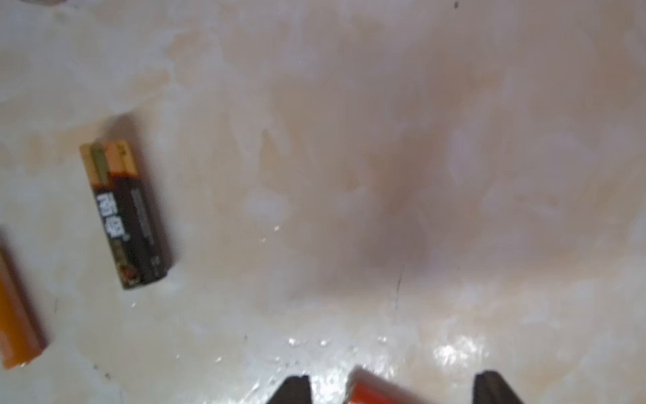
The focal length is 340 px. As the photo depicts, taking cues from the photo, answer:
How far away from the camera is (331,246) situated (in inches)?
5.35

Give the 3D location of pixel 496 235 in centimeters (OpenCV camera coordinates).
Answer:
(7.1, 1.3, 12.6)

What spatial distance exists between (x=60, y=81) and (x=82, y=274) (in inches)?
2.67

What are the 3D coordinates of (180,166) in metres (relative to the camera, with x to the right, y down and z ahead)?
(-0.052, -0.012, 0.142)

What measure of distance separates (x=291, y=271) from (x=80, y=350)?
8.9cm

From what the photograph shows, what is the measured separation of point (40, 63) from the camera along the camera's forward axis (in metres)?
0.147

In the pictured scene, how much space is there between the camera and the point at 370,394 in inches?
5.35

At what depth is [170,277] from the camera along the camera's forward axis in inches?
5.76

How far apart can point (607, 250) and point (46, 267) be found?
224 millimetres

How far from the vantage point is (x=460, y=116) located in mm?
124

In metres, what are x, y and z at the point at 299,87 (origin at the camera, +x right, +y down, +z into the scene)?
(-0.007, -0.040, 0.133)

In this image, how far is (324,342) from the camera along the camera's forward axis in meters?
0.139

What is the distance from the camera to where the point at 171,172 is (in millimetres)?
143

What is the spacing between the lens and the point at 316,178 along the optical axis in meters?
0.135

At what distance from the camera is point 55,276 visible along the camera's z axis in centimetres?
15.3

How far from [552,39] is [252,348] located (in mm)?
165

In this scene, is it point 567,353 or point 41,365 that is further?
point 41,365

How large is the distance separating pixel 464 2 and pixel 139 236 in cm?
14.4

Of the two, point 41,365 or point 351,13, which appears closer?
point 351,13

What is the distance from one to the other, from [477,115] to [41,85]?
0.163 m
